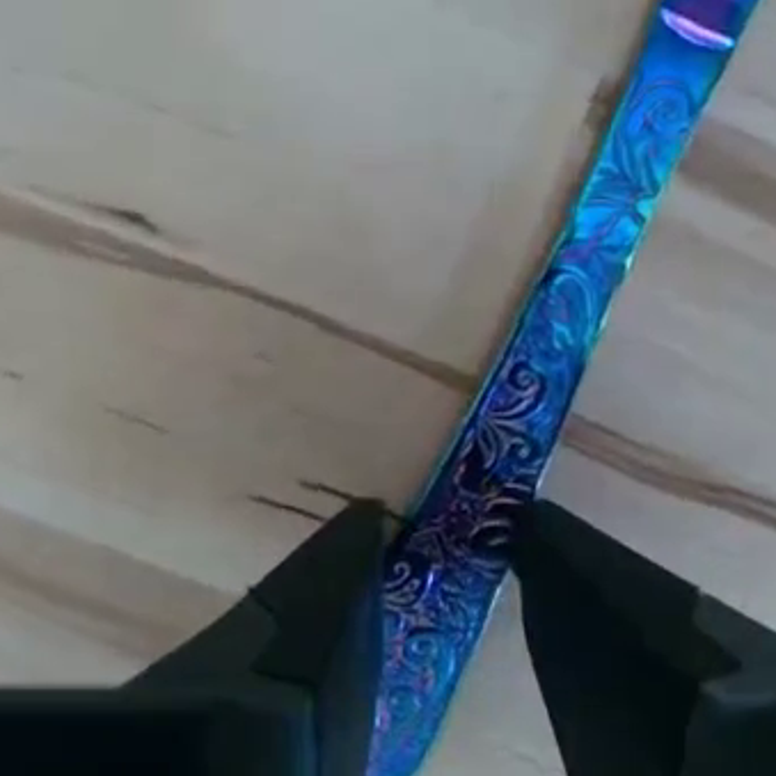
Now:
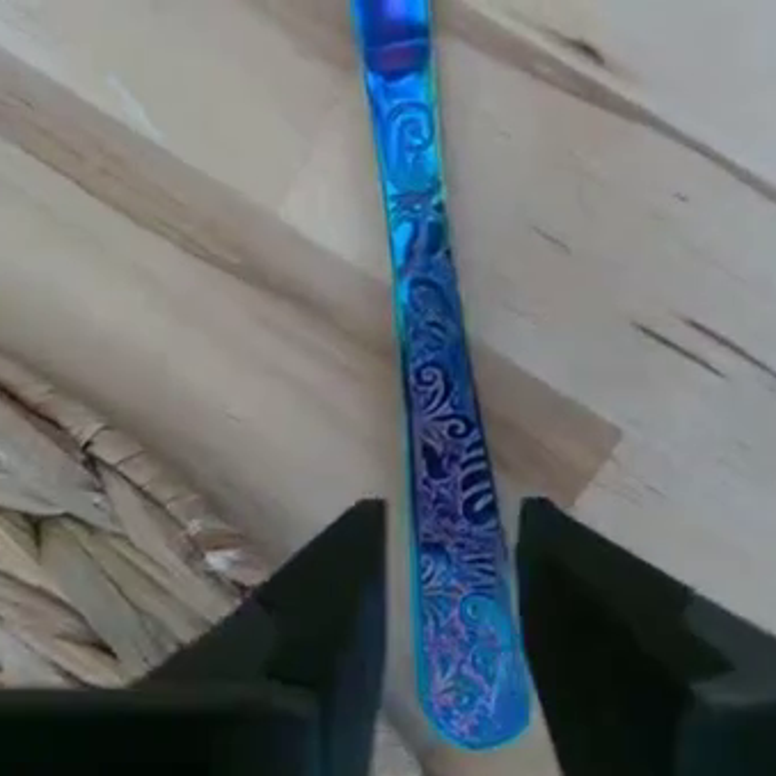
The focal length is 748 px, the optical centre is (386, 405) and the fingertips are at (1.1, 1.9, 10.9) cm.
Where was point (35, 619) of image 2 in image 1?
out of view
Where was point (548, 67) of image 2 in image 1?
[90, 240]
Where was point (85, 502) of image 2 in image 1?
out of view
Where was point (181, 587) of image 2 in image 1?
out of view
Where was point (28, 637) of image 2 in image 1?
out of view
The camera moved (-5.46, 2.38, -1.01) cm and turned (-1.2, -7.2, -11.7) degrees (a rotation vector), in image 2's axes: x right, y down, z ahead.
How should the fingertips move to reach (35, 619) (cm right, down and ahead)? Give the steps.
Match in image 1: out of view, so can't triangulate
Estimated depth: about 13.5 cm
Right of the camera = (x - centre x) * depth / focal length = (35 - 386) * 13.5 / 748 = -6.3 cm
Down from the camera = (y - centre y) * depth / focal length = (619 - 405) * 13.5 / 748 = 3.9 cm
Offset = (right, down, depth) - fingertips = (-6.3, 3.9, 13.5) - (1.1, 1.9, 10.9) = (-7.4, 2.0, 2.6) cm
Between the fingers? no
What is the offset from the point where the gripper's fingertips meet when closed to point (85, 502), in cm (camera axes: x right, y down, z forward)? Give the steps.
Match in image 1: out of view, so can't triangulate
Estimated depth: about 13.1 cm
Right of the camera = (x - centre x) * depth / focal length = (85 - 386) * 13.1 / 748 = -5.3 cm
Down from the camera = (y - centre y) * depth / focal length = (502 - 405) * 13.1 / 748 = 1.7 cm
Offset = (right, down, depth) - fingertips = (-5.3, 1.7, 13.1) - (1.1, 1.9, 10.9) = (-6.4, -0.2, 2.2) cm
Between the fingers? no
